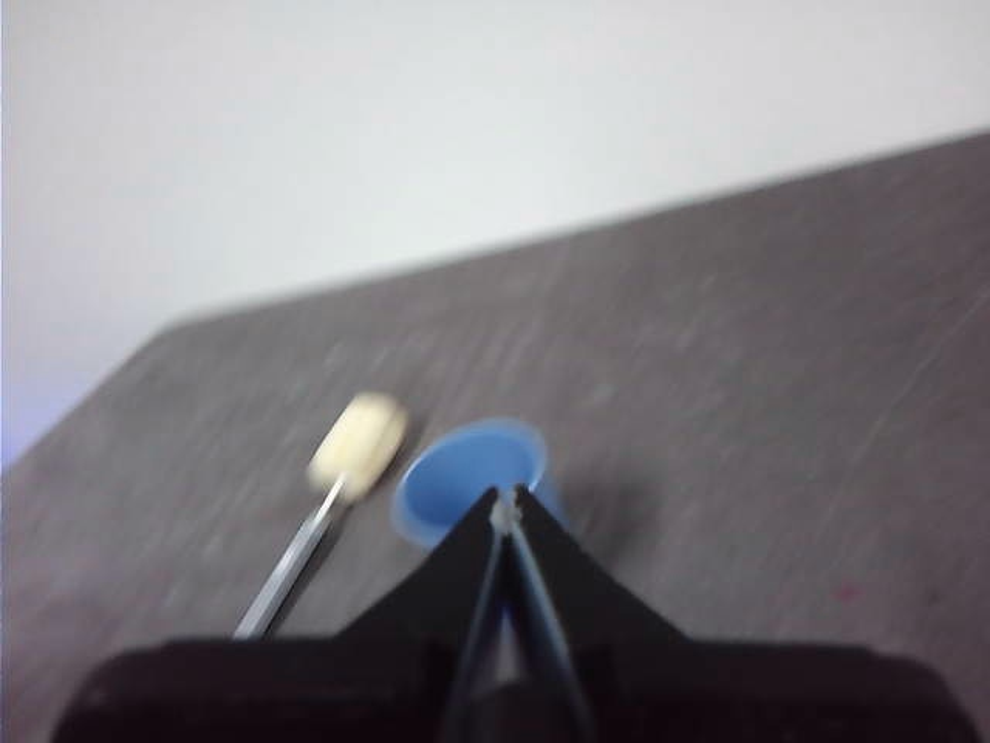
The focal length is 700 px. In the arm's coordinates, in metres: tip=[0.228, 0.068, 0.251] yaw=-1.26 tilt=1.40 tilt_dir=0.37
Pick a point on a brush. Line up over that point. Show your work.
Brush: pixel (334, 493)
Spot straight below the gripper: below the picture
Offset right in the picture ≈ -0.212 m
Offset up in the picture ≈ 0.314 m
Picture right, in the arm's axes = (cos(yaw), sin(yaw)) = (cos(-1.26), sin(-1.26)) = (0.306, -0.952)
Picture up, in the arm's axes = (-sin(yaw), cos(yaw)) = (0.952, 0.306)
Move = offset right × picture right + offset up × picture up = -0.212 × (0.306, -0.952) + 0.314 × (0.952, 0.306) = (0.234, 0.298) m
New position = tip + move = (0.228, 0.068) + (0.234, 0.298) = (0.462, 0.366) m
Length of the move = √(0.234² + 0.298²) = 0.379 m
Lined up before moving (within 0.02 m)? 0.379 ≥ 0.02, so no
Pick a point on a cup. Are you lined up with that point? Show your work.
Cup: pixel (467, 479)
Spot straight below the gripper: below the picture
Offset right in the picture ≈ -0.075 m
Offset up in the picture ≈ 0.213 m
Picture right, in the arm's axes = (cos(yaw), sin(yaw)) = (cos(-1.26), sin(-1.26)) = (0.306, -0.952)
Picture up, in the arm's axes = (-sin(yaw), cos(yaw)) = (0.952, 0.306)
Move = offset right × picture right + offset up × picture up = -0.075 × (0.306, -0.952) + 0.213 × (0.952, 0.306) = (0.180, 0.137) m
New position = tip + move = (0.228, 0.068) + (0.180, 0.137) = (0.408, 0.205) m
Length of the move = √(0.180² + 0.137²) = 0.226 m
Lined up (within 0.02 m)? 0.226 ≥ 0.02, so no
